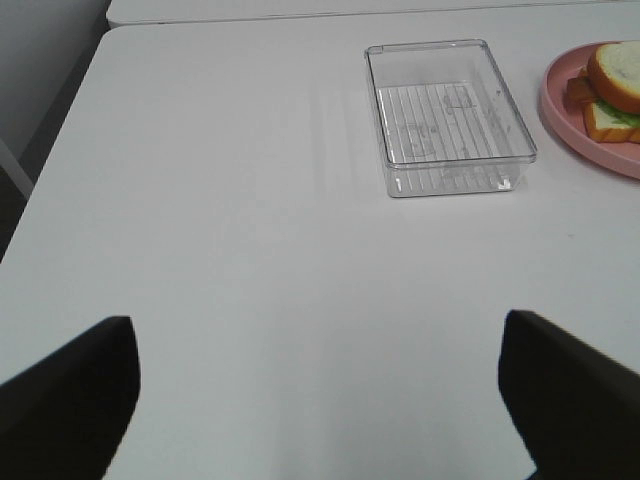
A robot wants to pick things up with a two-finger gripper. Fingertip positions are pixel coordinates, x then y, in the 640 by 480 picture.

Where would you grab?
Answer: [[480, 130], [531, 123]]

